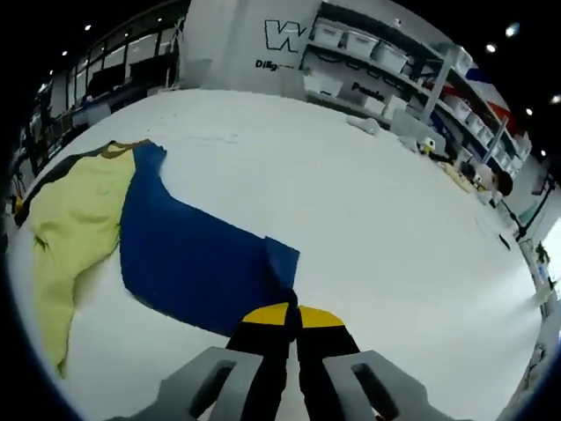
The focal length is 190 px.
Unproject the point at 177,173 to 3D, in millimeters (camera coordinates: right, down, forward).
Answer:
(-146, -53, 231)

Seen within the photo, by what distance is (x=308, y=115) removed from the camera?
56.9cm

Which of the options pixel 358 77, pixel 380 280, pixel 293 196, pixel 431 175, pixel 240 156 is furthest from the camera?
pixel 358 77

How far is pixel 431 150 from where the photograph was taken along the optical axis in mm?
627

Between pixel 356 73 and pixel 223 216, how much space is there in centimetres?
258.2

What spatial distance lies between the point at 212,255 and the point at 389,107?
7.329ft

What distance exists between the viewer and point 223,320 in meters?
0.12

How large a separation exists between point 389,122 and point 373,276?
2116mm

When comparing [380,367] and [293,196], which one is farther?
[293,196]

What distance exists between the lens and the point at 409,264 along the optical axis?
183 millimetres

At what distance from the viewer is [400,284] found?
160 millimetres

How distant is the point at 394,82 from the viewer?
169.6cm

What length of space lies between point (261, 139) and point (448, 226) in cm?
42.9

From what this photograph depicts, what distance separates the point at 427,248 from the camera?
0.685ft

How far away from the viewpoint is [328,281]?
0.16 meters

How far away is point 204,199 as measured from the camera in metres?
0.20

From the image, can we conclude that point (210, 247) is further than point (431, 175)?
No

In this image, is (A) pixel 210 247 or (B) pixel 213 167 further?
(B) pixel 213 167

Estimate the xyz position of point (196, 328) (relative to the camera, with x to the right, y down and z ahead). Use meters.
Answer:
(-0.064, 0.086, 0.107)

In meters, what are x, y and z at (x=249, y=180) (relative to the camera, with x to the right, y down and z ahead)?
(-0.041, -0.039, 0.243)

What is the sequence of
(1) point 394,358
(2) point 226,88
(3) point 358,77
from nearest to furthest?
1. (1) point 394,358
2. (3) point 358,77
3. (2) point 226,88

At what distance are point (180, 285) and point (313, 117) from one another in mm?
608

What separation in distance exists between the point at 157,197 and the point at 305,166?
8.82 inches
